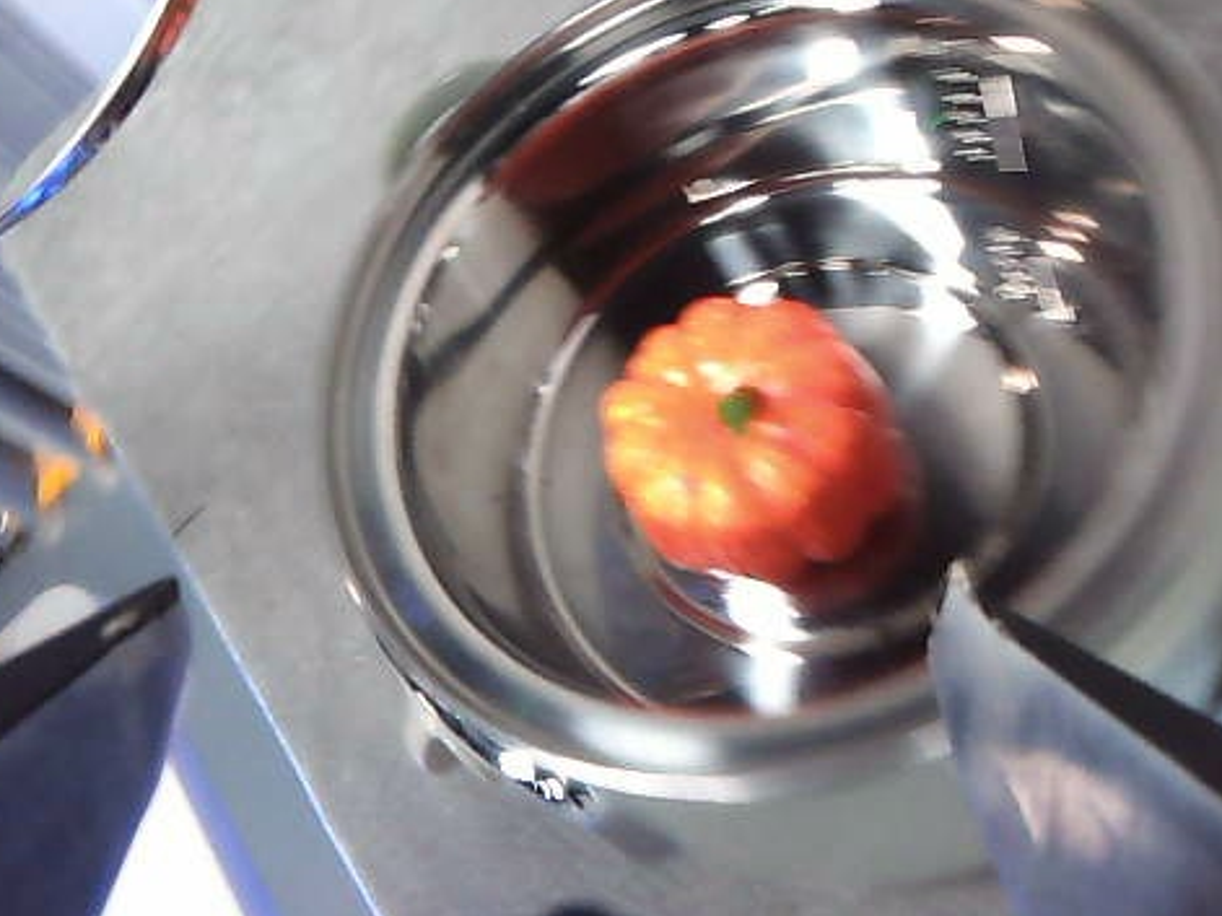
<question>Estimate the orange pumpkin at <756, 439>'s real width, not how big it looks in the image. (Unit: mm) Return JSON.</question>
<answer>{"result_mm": 72}</answer>
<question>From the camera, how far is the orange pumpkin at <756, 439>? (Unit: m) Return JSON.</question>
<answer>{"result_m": 0.301}</answer>
